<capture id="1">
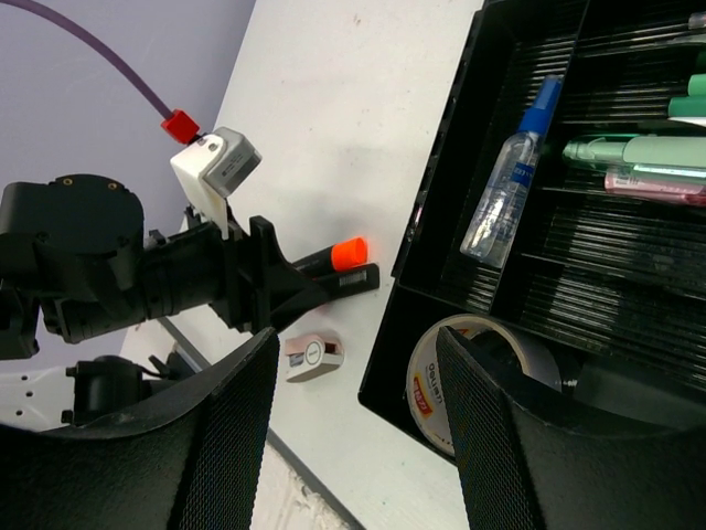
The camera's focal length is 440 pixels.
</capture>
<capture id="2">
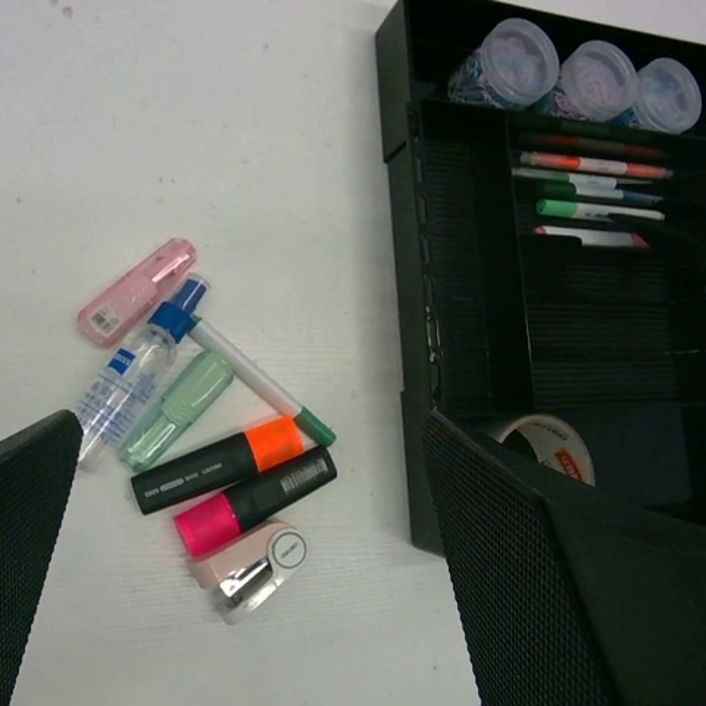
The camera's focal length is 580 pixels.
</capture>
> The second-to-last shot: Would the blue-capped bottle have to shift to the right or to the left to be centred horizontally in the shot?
left
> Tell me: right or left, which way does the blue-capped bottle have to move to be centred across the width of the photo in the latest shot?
right
